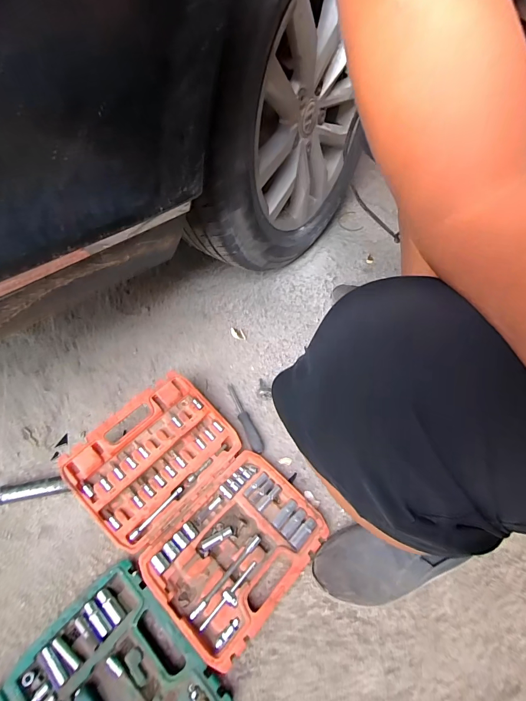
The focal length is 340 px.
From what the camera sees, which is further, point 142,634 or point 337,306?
point 142,634

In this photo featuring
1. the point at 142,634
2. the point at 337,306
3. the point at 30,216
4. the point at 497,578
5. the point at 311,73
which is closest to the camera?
the point at 337,306

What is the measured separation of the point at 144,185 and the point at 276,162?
33.9 cm

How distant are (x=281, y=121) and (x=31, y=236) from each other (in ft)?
1.640

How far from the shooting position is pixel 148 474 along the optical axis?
1.932ft

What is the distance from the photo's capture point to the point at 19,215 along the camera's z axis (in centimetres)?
32.8

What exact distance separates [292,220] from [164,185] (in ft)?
1.503

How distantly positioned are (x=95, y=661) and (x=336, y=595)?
1.141ft

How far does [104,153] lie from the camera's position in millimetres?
339

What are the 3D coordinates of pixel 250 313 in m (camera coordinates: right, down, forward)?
(-0.029, -0.089, 0.829)

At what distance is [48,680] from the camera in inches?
17.68

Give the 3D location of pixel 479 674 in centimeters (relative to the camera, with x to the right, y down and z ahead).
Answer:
(31.2, 46.7, 49.4)

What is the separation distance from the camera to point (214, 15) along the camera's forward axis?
1.068 feet

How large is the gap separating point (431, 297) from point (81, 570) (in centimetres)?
64.1

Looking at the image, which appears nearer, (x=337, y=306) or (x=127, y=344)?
(x=337, y=306)

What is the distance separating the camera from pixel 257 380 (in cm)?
74.1

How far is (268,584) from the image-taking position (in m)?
0.550

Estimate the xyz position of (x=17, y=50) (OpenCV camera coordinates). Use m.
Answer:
(-0.185, -0.226, 0.259)

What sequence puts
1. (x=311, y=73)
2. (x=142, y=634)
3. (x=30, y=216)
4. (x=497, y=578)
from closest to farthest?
1. (x=30, y=216)
2. (x=142, y=634)
3. (x=497, y=578)
4. (x=311, y=73)

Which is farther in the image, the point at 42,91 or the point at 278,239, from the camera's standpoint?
the point at 278,239

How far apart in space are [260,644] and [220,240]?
0.662 metres

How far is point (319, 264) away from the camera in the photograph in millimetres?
921

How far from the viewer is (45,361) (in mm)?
745
